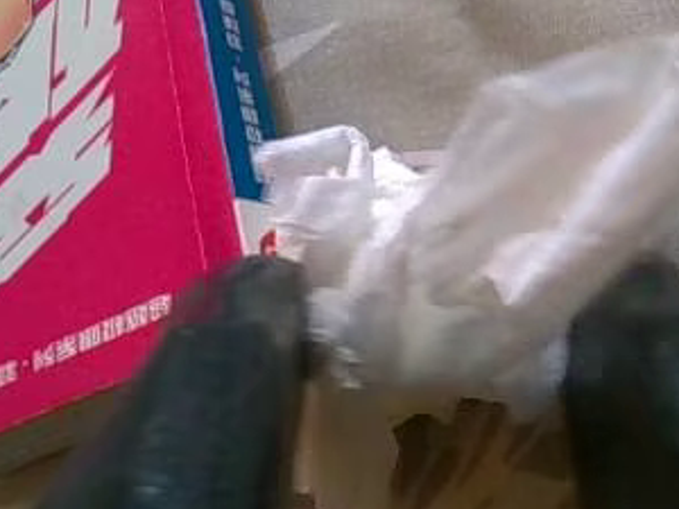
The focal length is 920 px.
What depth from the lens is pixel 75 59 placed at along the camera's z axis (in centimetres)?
14.5

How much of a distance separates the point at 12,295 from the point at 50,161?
0.067ft

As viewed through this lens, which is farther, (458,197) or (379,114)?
(379,114)

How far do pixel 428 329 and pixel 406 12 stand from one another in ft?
0.198

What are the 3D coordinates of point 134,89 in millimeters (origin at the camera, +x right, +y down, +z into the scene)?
(-30, -24, 137)

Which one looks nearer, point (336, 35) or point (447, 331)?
point (447, 331)

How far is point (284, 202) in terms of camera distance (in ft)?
0.407

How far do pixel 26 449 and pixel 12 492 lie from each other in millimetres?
11

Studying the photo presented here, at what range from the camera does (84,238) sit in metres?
0.133

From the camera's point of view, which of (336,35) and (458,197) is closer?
(458,197)

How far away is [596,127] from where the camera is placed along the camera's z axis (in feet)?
0.325

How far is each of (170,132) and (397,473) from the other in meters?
0.056

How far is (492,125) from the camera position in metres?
0.106

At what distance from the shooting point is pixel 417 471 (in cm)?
11.8

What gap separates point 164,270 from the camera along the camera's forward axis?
123 mm

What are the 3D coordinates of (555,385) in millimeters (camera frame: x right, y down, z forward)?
(25, 15, 105)

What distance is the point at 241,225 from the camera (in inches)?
4.67

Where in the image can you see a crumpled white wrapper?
(569, 188)
